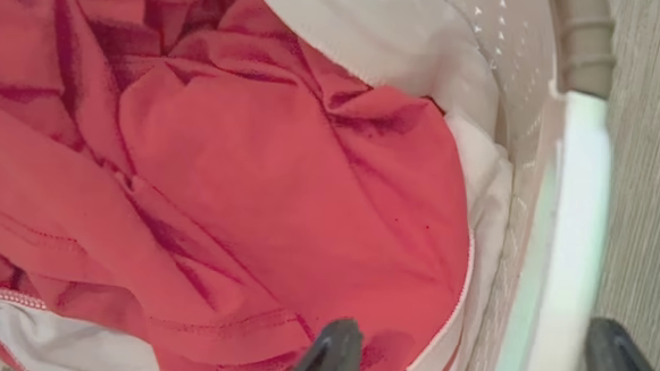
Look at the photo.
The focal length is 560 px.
Input: Point column 638, row 271: more than 0.12 meters from the lens or not? Reply YES or NO.
Output: YES
Input: How far is point column 631, row 296 from where the picture was taken (meters)? No need to be exact. Just the number.
Output: 0.24
Input: Checking: how far is point column 650, row 44 from my camera right now (meters)? No need to be exact. Just the number.
Output: 0.24
Input: Looking at this photo, what's the depth of point column 646, row 286 (meters)? No need to be exact. Just the number.
Output: 0.24
